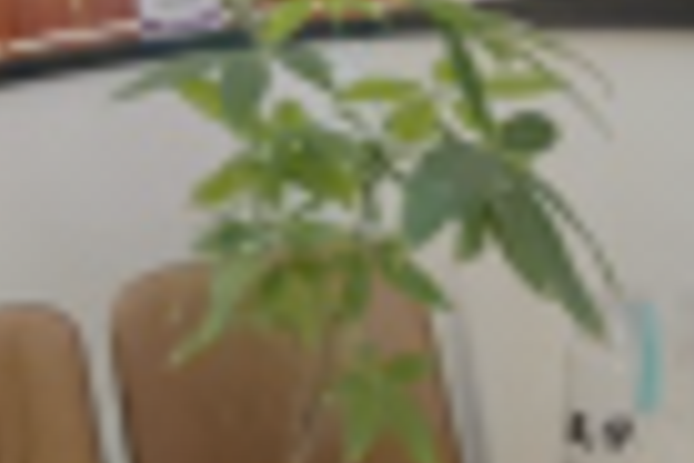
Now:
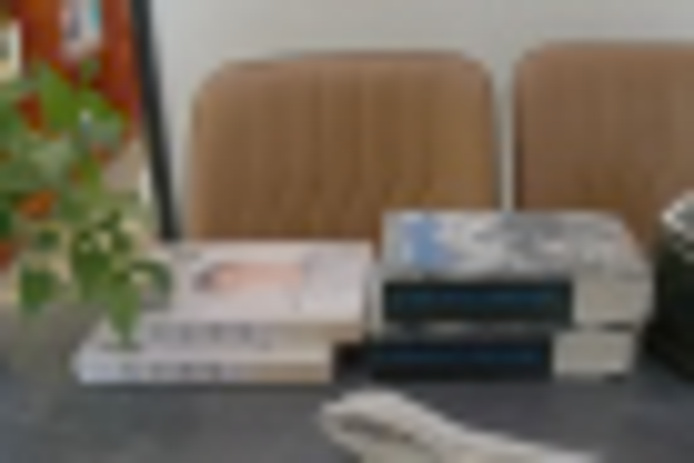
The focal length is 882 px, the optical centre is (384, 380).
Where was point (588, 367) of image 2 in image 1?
out of view
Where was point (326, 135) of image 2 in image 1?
out of view
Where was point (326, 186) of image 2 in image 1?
out of view
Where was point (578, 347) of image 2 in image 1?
out of view
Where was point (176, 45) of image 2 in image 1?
out of view
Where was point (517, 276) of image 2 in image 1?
out of view
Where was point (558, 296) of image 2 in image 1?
out of view
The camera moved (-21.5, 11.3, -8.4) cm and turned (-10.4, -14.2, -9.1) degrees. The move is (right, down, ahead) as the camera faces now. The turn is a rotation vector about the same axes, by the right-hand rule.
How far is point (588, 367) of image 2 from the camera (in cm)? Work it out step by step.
Match in image 1: out of view, so can't triangulate
Estimated depth ≈ 66.9 cm
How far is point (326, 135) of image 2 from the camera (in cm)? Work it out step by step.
Match in image 1: out of view, so can't triangulate
Estimated depth ≈ 113.5 cm
